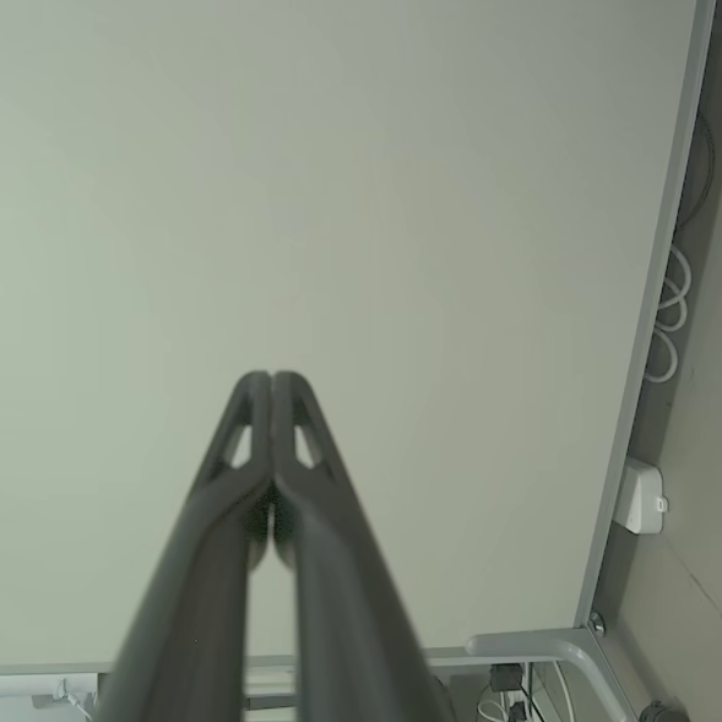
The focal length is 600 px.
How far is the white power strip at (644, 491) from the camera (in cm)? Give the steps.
True span ≈ 9.8 cm
Endpoints: (636, 534), (650, 464)
Apparent span = sqrt((650 - 636)^2 + (534 - 464)^2) = 71 px
Distance from the camera = focal length * true span / apparent span = 600 * 9.8 / 71 = 82.8 cm
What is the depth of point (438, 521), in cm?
81.7
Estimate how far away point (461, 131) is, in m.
0.605
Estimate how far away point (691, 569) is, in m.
0.744
